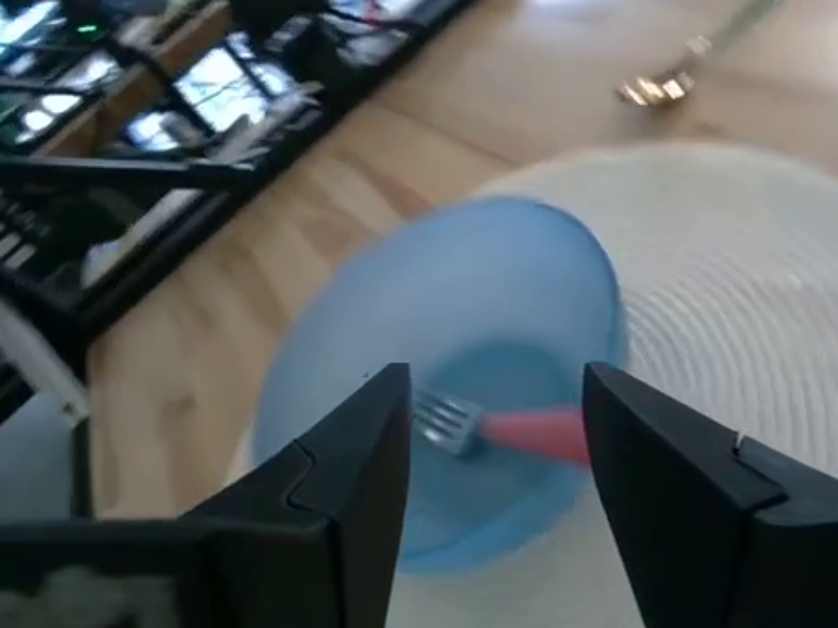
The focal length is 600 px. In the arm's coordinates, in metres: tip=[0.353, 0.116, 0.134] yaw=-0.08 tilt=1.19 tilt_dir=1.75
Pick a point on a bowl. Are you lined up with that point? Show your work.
Bowl: at (435, 310)
Going straight down, the gripper lands at: (719, 602)
Offset right in the picture ~ -0.095 m
Offset up in the picture ~ 0.152 m
Picture right, in the arm's axes = (cos(yaw), sin(yaw)) = (cos(-0.08), sin(-0.08)) = (0.997, -0.080)
Picture up, in the arm's axes = (-sin(yaw), cos(yaw)) = (0.080, 0.997)
Move = offset right * picture right + offset up * picture up = -0.095 * (0.997, -0.080) + 0.152 * (0.080, 0.997) = (-0.083, 0.159) m
Goal = tip + move = (0.353, 0.116) + (-0.083, 0.159) = (0.270, 0.275) m
Distance to move = sqrt((-0.083)**2 + 0.159**2) = 0.179 m
Lined up (within 0.02 m)? 0.179 >= 0.02, so no
